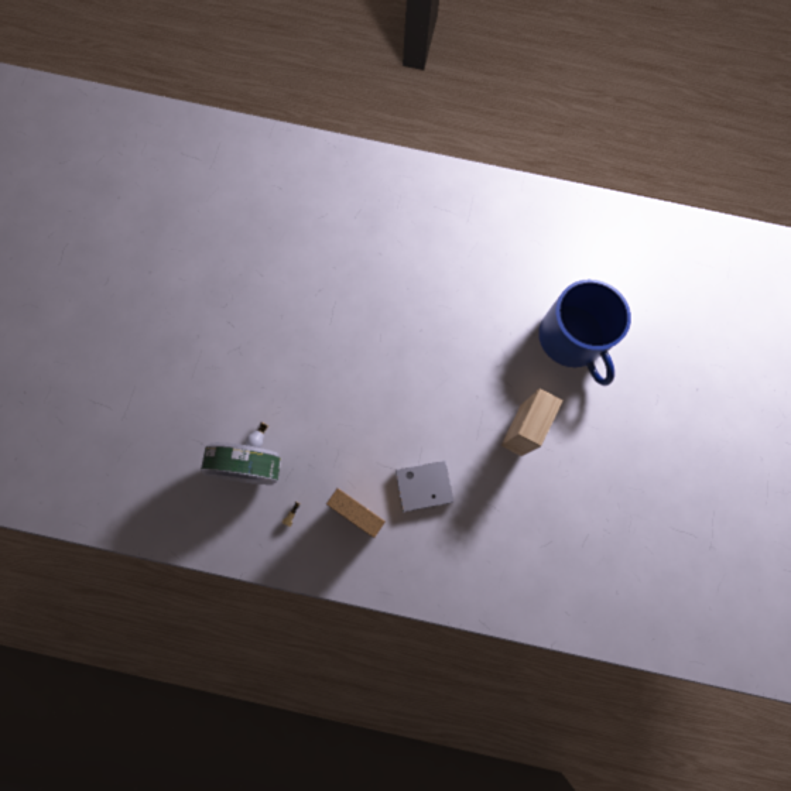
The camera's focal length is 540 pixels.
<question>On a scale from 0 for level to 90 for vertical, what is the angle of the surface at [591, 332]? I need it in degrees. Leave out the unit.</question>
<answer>0</answer>
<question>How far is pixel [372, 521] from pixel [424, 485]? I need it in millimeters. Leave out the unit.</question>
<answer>107</answer>
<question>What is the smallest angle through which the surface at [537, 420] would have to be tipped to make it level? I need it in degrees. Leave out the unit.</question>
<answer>0</answer>
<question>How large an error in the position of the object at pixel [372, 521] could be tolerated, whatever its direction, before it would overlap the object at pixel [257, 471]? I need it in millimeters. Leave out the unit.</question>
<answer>66</answer>
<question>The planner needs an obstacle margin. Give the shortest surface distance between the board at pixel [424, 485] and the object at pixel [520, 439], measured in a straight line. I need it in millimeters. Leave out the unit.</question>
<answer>74</answer>
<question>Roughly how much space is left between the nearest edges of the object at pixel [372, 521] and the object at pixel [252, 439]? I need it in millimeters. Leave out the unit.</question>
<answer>113</answer>
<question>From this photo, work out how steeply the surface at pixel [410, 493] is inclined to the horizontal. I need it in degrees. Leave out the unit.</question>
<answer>0</answer>
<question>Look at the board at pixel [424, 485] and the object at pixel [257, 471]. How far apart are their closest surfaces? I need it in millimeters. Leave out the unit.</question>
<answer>135</answer>
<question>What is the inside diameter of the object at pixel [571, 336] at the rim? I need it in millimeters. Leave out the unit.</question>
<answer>82</answer>
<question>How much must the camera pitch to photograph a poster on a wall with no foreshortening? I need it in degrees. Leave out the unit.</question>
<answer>76</answer>
